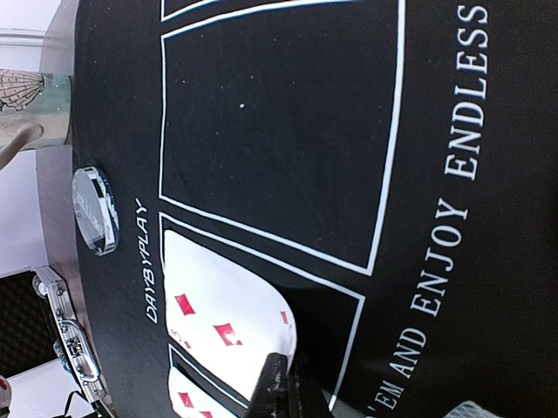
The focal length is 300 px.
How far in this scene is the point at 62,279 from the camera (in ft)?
1.12

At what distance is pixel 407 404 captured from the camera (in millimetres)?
68

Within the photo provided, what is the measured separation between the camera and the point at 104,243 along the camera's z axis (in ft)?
0.53

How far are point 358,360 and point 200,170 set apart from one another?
8.3 cm

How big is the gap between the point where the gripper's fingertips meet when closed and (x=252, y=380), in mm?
23

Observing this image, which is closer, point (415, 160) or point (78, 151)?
point (415, 160)

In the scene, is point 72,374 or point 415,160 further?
point 72,374

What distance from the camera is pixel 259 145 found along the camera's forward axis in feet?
0.28

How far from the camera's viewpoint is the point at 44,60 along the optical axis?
0.35m

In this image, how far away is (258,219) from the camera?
0.09 meters

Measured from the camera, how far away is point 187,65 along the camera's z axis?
9.8 cm

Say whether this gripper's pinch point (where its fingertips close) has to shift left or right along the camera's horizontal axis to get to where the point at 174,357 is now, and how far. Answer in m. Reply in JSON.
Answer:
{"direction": "left", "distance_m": 0.062}

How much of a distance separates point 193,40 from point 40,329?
650mm

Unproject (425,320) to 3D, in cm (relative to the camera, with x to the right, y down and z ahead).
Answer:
(3.5, 2.8, 6.4)

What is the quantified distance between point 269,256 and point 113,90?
128mm

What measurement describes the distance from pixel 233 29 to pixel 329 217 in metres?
0.07

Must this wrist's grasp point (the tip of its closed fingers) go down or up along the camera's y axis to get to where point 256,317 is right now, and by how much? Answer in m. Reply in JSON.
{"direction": "up", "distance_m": 0.017}

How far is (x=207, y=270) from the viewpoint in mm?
109

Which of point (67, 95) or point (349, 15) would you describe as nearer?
point (349, 15)

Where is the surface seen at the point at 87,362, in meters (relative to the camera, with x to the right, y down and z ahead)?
(-0.295, 0.235, 0.335)

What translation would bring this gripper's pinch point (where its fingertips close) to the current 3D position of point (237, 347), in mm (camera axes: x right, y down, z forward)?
(-19, -1, 13)

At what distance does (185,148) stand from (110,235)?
0.10 metres

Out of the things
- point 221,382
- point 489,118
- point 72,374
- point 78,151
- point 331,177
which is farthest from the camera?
point 72,374

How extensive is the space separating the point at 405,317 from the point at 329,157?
45mm

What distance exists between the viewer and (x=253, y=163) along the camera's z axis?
0.09 meters

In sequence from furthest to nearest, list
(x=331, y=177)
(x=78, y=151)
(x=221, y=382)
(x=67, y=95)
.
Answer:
(x=67, y=95), (x=78, y=151), (x=221, y=382), (x=331, y=177)

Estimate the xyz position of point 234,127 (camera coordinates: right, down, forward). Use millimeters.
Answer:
(-15, -25, 91)
